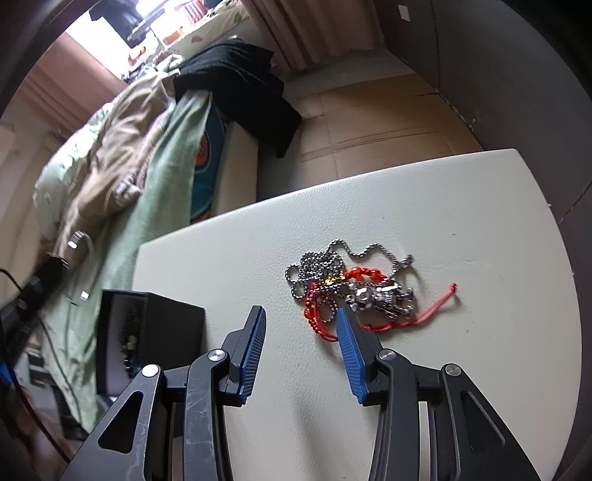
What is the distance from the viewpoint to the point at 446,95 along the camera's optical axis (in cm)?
62.7

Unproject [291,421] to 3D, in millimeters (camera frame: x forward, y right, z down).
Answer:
(121, -6, 111)

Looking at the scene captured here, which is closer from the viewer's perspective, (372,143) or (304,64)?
(372,143)

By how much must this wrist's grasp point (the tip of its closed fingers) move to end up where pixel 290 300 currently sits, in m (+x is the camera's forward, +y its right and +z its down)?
(0.023, -0.007, -0.005)

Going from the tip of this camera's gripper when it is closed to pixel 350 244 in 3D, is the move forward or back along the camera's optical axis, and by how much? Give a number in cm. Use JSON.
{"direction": "forward", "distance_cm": 2.0}

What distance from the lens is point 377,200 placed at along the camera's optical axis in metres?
0.15

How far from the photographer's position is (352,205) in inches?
6.25

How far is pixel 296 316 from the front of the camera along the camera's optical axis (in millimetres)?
147

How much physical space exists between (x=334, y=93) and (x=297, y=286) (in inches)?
44.32

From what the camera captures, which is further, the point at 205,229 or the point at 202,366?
the point at 205,229

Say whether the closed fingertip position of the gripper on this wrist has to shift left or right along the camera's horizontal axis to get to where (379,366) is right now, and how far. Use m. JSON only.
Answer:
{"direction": "right", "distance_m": 0.030}

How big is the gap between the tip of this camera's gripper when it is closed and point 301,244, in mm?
56

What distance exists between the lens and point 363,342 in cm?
9.3

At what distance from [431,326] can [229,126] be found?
728 millimetres

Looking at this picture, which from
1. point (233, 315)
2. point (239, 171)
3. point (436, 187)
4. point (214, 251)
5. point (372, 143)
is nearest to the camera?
point (436, 187)

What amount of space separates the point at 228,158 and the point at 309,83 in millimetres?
887

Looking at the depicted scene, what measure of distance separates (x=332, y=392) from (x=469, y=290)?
104 mm

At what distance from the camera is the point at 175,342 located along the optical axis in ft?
0.47

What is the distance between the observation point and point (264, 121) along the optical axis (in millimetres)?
730

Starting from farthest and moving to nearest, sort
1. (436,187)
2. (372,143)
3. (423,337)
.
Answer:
(372,143), (436,187), (423,337)

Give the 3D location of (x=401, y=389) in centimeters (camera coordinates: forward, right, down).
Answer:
(6.1, 3.4, 4.5)

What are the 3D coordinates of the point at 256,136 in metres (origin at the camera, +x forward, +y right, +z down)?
(0.745, -0.156, -0.432)

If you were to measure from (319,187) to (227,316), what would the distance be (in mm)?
125

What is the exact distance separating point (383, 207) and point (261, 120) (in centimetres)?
75.2

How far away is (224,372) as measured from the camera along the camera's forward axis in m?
0.07

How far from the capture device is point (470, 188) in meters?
0.12

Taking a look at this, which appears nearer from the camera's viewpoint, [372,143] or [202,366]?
[202,366]
